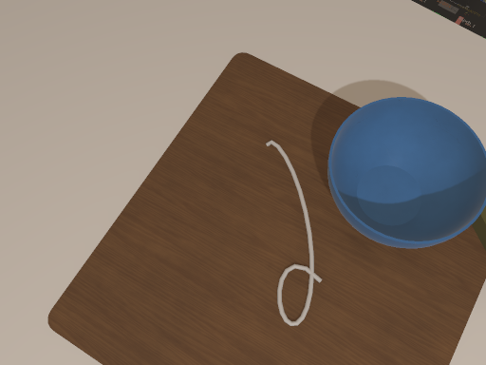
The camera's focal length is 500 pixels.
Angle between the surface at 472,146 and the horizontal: 85°
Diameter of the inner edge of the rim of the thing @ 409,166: 151 millimeters
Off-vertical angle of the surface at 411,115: 12°
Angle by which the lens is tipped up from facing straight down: 22°
